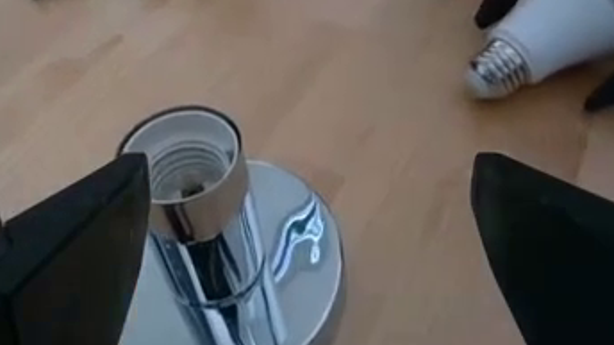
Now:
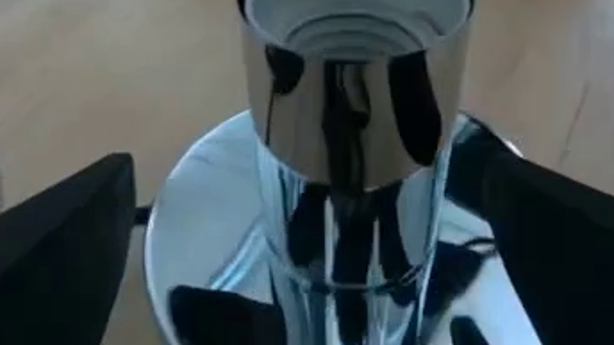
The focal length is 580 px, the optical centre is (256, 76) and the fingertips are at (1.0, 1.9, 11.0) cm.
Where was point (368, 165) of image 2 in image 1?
[194, 223]
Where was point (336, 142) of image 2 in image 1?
[171, 214]
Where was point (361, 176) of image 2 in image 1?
[191, 230]
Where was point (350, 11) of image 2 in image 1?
[188, 146]
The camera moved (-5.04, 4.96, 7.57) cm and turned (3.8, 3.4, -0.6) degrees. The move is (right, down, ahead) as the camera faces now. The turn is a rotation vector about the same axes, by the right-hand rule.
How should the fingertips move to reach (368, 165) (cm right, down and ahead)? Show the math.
Match in image 1: (194, 223)
Lens distortion: small
Without the rotation = (194, 223) rotated by (-3.8, -3.4, 0.6) degrees = (156, 265)
Shift in x = 156 − 368 = -212 px
Pixels from centre = 156 − 256 = -100 px
Depth = (focal length × move right − pixels from centre × move ahead) / shift = (580 × (-5.04) − (-100) × 7.57) / (-212) = (-2923.2 − (-757)) / (-212) = -2166.2 / (-212) = 10.2 cm
Right of the camera = (x − centre x) × depth / focal length = (368 − 256) × 10.2 / 580 = 2.0 cm
Down from the camera = (y − centre y) × depth / focal length = (165 − 76) × 10.2 / 580 = 1.6 cm
From the fingertips = (right, down, depth) − fingertips = (2.0, 1.6, 10.2) − (1.0, 1.9, 11.0) = (1.0, -0.3, -0.8) cm
Is that point where the fingertips would close? yes
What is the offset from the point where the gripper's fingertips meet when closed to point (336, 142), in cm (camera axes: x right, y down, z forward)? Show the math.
Match in image 1: (171, 214)
Lens distortion: small
Without the rotation = (171, 214) rotated by (-3.8, -3.4, 0.6) degrees = (132, 256)
Shift in x = 132 − 336 = -204 px
Pixels from centre = 132 − 256 = -124 px
Depth = (focal length × move right − pixels from centre × move ahead) / shift = (580 × (-5.04) − (-124) × 7.57) / (-204) = (-2923.2 − (-938.68)) / (-204) = -1984.52 / (-204) = 9.7 cm
Right of the camera = (x − centre x) × depth / focal length = (336 − 256) × 9.7 / 580 = 1.3 cm
Down from the camera = (y − centre y) × depth / focal length = (142 − 76) × 9.7 / 580 = 1.1 cm
From the fingertips = (right, down, depth) − fingertips = (1.3, 1.1, 9.7) − (1.0, 1.9, 11.0) = (0.3, -0.8, -1.3) cm
Is that point where the fingertips would close? maybe
